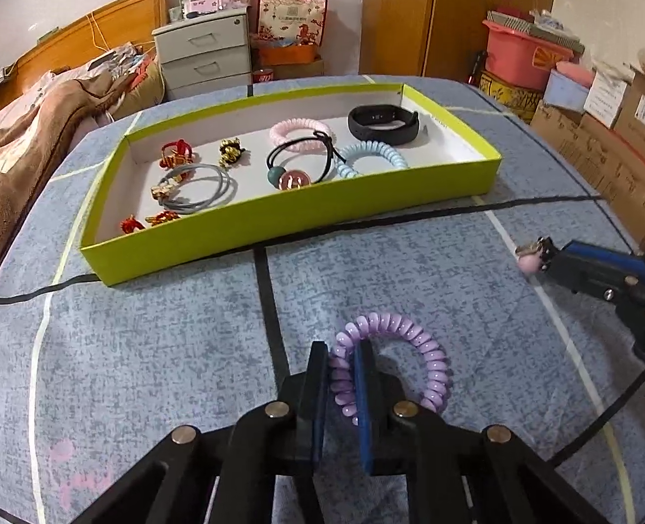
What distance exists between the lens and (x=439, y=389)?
11.5 cm

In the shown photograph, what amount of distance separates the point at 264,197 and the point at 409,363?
10.4 centimetres

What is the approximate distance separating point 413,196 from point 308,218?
67 mm

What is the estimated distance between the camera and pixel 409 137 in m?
0.24

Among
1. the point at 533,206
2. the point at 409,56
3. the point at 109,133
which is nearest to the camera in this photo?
the point at 533,206

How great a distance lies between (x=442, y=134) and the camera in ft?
0.78

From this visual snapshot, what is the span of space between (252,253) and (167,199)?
0.273 ft

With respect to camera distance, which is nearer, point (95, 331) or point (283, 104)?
point (95, 331)

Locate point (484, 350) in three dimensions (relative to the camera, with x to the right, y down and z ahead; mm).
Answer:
(79, 43, 129)

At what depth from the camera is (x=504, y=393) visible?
0.11 metres

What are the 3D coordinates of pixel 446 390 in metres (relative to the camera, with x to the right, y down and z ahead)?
(0.054, 0.056, 0.118)

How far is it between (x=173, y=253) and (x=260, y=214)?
53 mm

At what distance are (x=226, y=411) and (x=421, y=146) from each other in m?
0.24

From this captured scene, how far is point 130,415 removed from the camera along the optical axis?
0.356 feet

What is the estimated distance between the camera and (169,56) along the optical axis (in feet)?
3.05

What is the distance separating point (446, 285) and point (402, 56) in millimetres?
1201

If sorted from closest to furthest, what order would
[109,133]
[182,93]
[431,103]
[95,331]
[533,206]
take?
[95,331] → [533,206] → [431,103] → [109,133] → [182,93]

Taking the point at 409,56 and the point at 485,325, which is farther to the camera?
the point at 409,56

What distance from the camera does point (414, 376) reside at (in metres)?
0.12

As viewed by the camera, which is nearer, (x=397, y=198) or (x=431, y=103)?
(x=397, y=198)

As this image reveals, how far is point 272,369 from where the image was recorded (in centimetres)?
12.6

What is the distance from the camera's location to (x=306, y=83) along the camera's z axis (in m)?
0.34

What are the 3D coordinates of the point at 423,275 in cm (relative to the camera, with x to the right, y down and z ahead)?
(5.4, 0.7, 15.7)
